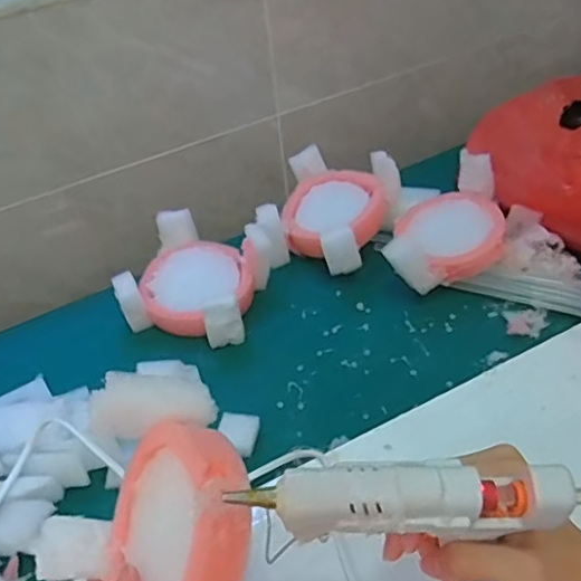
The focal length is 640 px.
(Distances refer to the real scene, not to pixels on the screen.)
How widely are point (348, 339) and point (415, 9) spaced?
18.09 inches

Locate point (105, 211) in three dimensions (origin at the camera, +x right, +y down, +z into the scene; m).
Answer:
(-0.203, -0.086, 0.716)

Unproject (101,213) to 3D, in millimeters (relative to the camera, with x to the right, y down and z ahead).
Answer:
(-208, -84, 715)

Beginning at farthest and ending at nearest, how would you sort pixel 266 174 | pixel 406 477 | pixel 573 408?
pixel 266 174, pixel 573 408, pixel 406 477

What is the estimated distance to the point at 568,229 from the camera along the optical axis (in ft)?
1.84

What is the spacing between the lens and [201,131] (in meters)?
0.73

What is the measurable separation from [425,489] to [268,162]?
0.60 m

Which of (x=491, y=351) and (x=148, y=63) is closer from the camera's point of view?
(x=491, y=351)

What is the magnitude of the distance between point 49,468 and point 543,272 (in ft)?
1.41

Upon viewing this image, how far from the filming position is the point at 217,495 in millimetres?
265

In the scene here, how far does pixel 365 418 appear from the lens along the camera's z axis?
1.601ft

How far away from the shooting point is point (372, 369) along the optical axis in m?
0.52

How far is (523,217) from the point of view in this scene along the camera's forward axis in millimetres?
591

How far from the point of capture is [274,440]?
0.48 metres

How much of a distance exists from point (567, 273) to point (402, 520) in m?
0.38

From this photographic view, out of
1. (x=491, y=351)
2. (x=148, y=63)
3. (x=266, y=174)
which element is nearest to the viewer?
(x=491, y=351)

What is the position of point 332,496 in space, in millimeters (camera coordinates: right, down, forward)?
(17, 82, 251)

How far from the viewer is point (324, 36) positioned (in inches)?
29.14

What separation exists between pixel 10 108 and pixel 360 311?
377 mm

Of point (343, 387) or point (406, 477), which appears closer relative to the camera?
point (406, 477)

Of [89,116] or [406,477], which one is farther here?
[89,116]

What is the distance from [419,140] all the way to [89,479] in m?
0.64

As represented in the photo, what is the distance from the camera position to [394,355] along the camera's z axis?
53.0 cm
